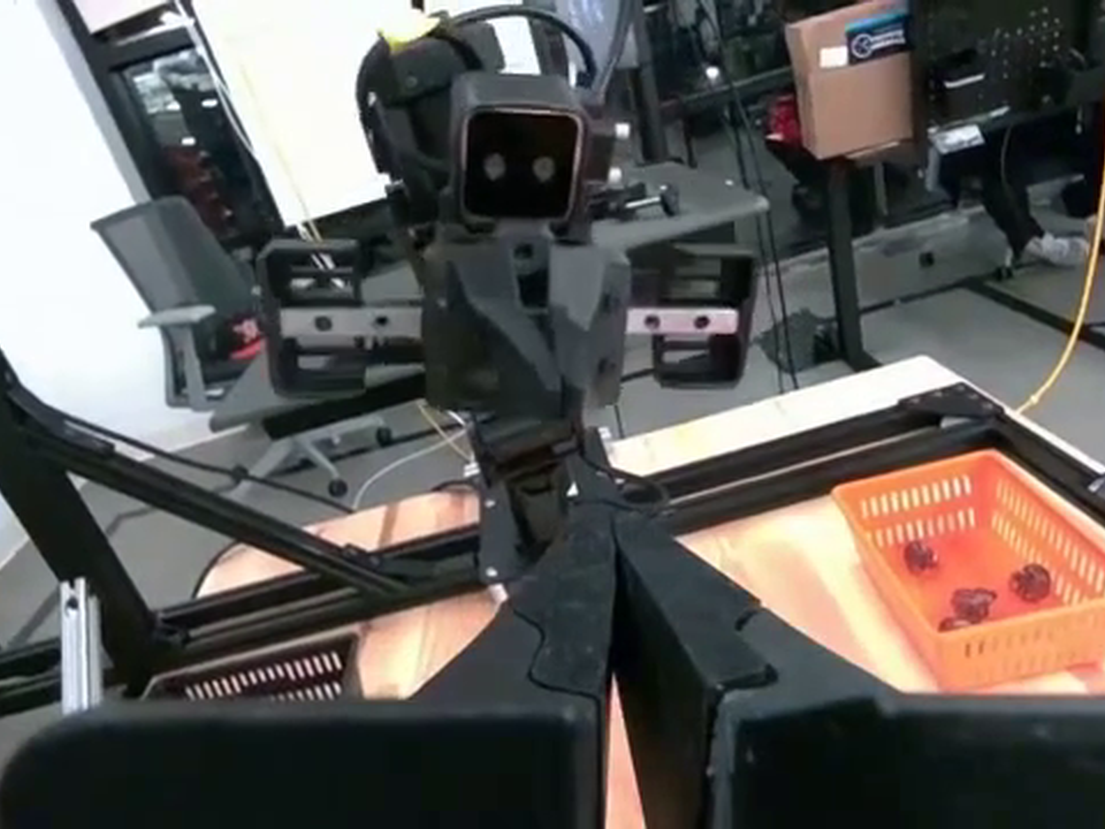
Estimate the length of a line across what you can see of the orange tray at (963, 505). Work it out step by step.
Physical size ≈ 15.0 cm
Opposite edges: (931, 466), (1061, 669)
Size in the image = √((1061 - 931)² + (669 - 466)²) = 241 px
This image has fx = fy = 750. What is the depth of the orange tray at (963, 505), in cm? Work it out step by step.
Distance = focal length × physical size / size in the image = 750 × 15.0 / 241 = 46.7 cm
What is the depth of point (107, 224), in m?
2.54
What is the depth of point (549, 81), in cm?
28.2
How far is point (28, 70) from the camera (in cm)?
286.1
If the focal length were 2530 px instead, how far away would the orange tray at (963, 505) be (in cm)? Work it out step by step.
Distance = focal length × physical size / size in the image = 2530 × 15.0 / 241 = 157.5 cm
